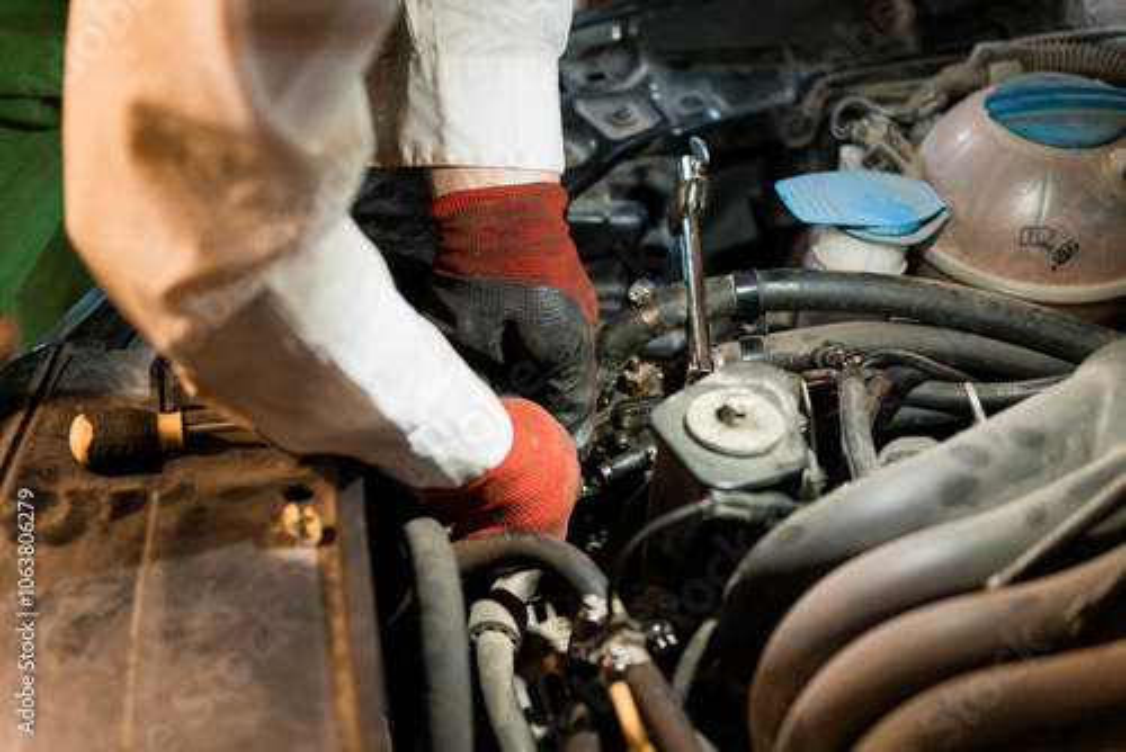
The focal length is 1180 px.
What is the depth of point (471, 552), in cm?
64.1
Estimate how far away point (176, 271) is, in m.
0.515
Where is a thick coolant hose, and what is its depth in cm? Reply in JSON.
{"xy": [854, 298], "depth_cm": 79.1}
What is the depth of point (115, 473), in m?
0.632
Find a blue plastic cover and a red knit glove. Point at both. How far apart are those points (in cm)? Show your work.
Blue plastic cover: pixel (861, 201), depth ~ 84.2 cm
Red knit glove: pixel (519, 298), depth ~ 73.8 cm
Offset in the image plane ~ 25.2 cm
Depth offset = 84.2 - 73.8 = 10.4 cm
Total distance = sqrt(offset in the image plane**2 + depth offset**2) = sqrt(25.2**2 + 10.4**2) = 27.3 cm
